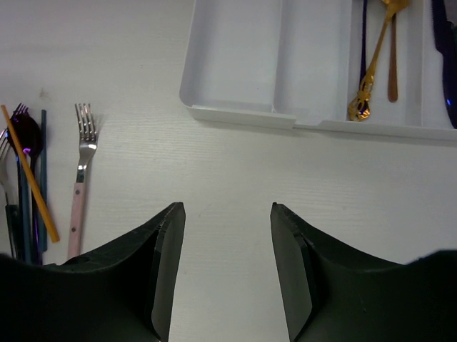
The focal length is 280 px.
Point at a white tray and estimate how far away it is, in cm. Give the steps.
Position in the image: (235, 115)
Edge pixels: (187, 53), (440, 70)
Span in the image = √((440 - 187)² + (70 - 53)²) = 254 px
Actual span ≈ 30.2 cm
Distance = focal length × actual span / span in the image = 280 × 30.2 / 254 = 33.3 cm
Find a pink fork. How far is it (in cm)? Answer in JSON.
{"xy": [81, 185], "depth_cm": 34.9}
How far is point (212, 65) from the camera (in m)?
0.36
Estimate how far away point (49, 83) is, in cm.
38.0
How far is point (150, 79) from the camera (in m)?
0.37
